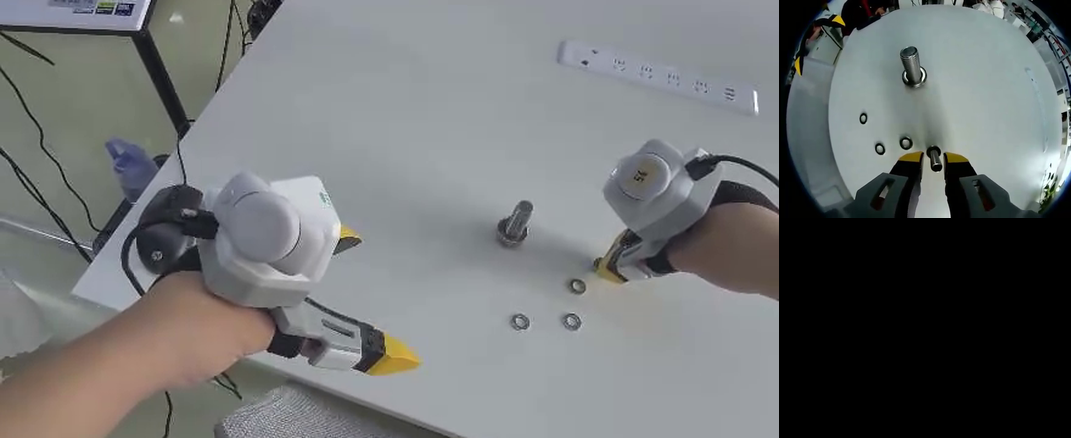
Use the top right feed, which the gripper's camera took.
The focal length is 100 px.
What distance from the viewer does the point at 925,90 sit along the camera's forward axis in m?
0.142

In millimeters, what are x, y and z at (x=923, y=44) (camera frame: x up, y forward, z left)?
(135, 163, 12)

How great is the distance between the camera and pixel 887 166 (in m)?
0.120

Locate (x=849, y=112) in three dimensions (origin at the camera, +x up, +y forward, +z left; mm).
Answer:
(-2, 136, 150)

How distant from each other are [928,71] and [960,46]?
3.86 inches

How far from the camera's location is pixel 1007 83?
148mm

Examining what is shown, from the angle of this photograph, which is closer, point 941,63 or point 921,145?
point 921,145

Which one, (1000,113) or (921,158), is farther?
(1000,113)

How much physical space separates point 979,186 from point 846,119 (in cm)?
21.5

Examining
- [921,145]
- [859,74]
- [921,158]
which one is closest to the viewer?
[921,158]

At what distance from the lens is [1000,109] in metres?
0.137

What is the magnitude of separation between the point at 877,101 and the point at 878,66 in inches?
2.86

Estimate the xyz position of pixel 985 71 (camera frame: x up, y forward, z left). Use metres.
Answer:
(0.078, 0.152, -0.110)

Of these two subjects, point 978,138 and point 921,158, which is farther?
point 978,138

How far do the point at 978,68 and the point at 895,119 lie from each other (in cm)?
17.2

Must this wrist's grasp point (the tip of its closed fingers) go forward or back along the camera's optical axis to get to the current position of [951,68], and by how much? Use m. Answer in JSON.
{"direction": "forward", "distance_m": 0.025}

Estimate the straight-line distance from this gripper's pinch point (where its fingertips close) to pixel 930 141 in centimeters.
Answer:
2.1

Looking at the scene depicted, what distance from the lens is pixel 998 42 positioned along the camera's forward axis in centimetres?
17.7

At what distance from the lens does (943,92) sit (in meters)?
0.142

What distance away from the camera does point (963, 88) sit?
0.470 ft

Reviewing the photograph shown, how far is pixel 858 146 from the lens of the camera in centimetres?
12.5

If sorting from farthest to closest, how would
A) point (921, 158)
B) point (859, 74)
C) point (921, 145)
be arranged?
point (859, 74) > point (921, 145) > point (921, 158)

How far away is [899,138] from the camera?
5.07 inches

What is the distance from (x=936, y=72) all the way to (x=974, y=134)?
0.374 ft

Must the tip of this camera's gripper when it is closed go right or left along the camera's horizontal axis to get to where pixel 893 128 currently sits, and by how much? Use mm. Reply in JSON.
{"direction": "left", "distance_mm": 56}

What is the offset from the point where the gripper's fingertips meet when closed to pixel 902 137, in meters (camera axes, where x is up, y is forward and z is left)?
(0.024, 0.004, 0.041)

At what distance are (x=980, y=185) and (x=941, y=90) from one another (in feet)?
0.423
